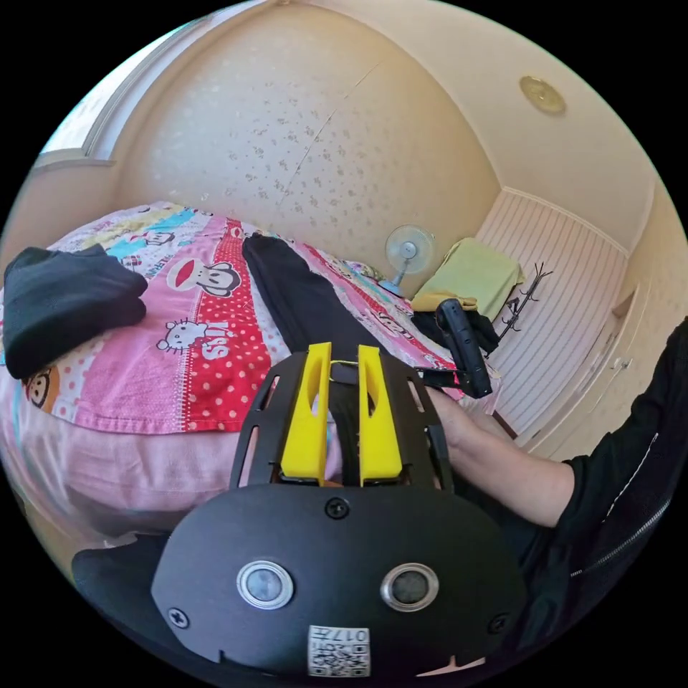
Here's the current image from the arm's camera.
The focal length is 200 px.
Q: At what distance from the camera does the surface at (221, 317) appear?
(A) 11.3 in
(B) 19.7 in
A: A
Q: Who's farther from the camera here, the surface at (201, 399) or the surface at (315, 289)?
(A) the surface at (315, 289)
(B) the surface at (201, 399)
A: A
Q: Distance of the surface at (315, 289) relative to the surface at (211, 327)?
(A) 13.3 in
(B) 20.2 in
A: A
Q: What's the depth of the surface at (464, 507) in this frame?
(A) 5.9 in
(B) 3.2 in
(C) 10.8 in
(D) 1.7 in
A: D
